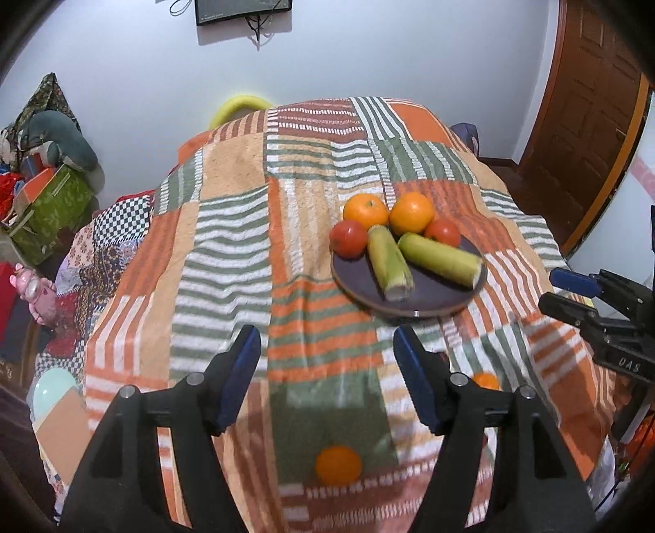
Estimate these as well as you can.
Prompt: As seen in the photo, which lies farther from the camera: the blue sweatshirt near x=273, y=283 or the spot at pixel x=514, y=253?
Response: The camera can't see the blue sweatshirt from here.

Prompt: Where in the image can you see a small orange?
Response: x=338, y=464

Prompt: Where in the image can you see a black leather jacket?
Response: I can't spot any black leather jacket.

Prompt: The spot at pixel x=330, y=315 is it farther from camera than the patchwork bedspread near x=230, y=245? True or false?
Response: False

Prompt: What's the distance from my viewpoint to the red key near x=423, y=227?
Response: I don't see the red key anywhere in the frame.

Prompt: Checking: how far is the spot at pixel x=484, y=190 from my camera right now?
Response: 17.1 inches

